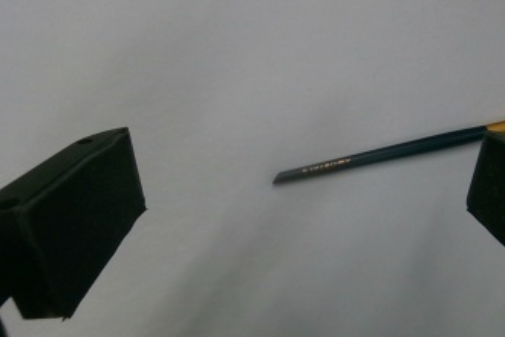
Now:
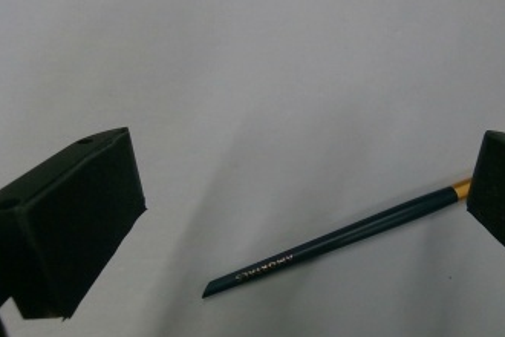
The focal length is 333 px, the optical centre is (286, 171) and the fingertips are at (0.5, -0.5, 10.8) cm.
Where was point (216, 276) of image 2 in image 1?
[286, 168]
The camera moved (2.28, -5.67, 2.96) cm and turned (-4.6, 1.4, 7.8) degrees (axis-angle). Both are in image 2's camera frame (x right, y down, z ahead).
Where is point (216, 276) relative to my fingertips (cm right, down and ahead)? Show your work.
Same point in image 1: (286, 168)
Lens distortion: small
Without the rotation = (286, 168) rotated by (4.6, -1.4, -7.8) degrees = (276, 142)
Parallax in y = 142 - 276 = -134 px
Pixels from centre = 142 - 171 = -29 px
Depth = (focal length * move down - pixels from centre * move ahead) / parallax = (333 * (-5.67) - (-29) * 2.96) / (-134) = (-1888.11 - (-85.84)) / (-134) = -1802.27 / (-134) = 13.4 cm
Right of the camera = (x - centre x) * depth / focal length = (216 - 286) * 13.4 / 333 = -2.8 cm
Down from the camera = (y - centre y) * depth / focal length = (276 - 171) * 13.4 / 333 = 4.2 cm
Offset = (right, down, depth) - fingertips = (-2.8, 4.2, 13.4) - (0.5, -0.5, 10.8) = (-3.3, 4.7, 2.6) cm
Would closing now pinch that exact spot? no
